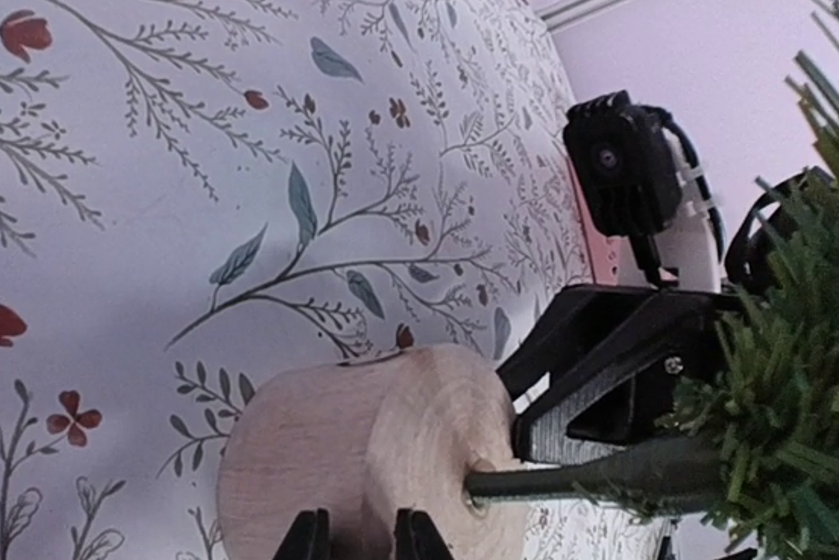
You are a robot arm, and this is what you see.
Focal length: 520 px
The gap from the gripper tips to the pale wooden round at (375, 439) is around 1.9 centimeters.
